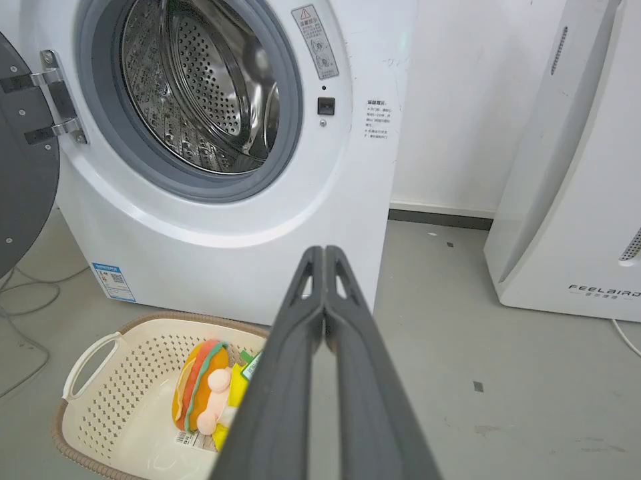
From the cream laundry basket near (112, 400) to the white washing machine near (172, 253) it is 10.1 inches.
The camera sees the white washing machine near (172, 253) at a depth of 24.0 inches.
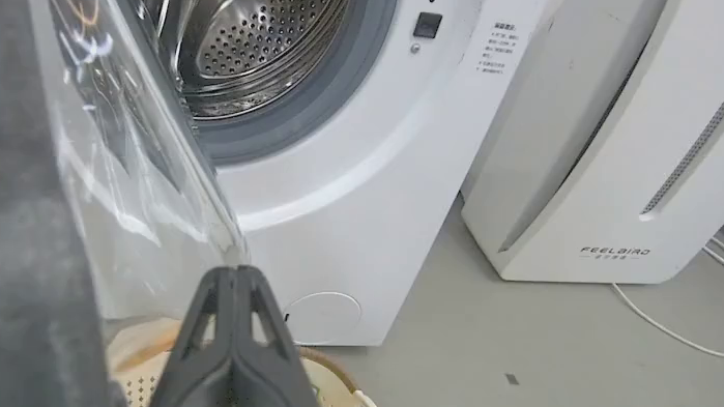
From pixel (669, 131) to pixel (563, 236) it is 8.7 inches.
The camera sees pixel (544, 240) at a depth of 37.7 inches.
